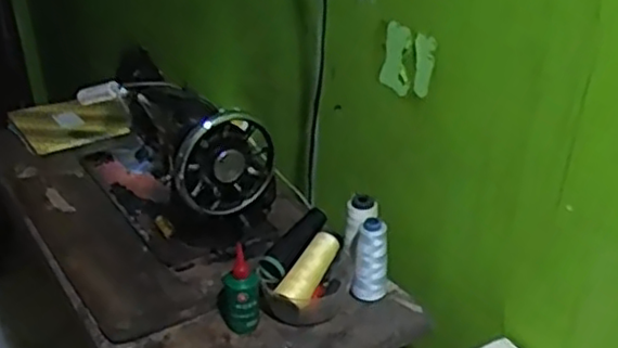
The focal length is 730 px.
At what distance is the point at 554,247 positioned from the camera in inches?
30.40

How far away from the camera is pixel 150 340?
0.865m

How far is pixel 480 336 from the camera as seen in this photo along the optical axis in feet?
2.933

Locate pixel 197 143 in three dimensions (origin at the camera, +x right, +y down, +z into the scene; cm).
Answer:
(-13.2, -3.5, 86.8)

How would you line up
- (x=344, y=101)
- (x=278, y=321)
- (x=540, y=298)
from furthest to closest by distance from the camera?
(x=344, y=101) → (x=278, y=321) → (x=540, y=298)

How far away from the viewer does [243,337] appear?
34.56 inches

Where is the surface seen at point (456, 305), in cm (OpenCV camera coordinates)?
(19.1, 17.0, 93.2)

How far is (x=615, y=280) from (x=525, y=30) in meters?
0.260

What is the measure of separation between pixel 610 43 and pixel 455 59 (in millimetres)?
203

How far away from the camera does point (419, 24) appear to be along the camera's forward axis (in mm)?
866

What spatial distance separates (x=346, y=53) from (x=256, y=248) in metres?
0.293

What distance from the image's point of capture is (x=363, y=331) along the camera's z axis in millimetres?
901

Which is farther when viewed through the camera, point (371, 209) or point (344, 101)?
point (344, 101)

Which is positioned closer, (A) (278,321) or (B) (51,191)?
(A) (278,321)

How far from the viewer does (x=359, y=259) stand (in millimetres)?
910

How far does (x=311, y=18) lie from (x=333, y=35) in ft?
0.126

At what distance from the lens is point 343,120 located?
104.4cm

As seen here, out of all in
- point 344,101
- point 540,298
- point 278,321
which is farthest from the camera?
point 344,101

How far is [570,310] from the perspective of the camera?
772 millimetres

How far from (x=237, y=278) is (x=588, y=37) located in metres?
0.454

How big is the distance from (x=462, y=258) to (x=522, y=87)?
24.9 centimetres

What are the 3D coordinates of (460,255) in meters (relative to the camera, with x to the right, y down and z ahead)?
(0.190, 0.103, 0.913)

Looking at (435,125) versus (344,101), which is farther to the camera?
(344,101)
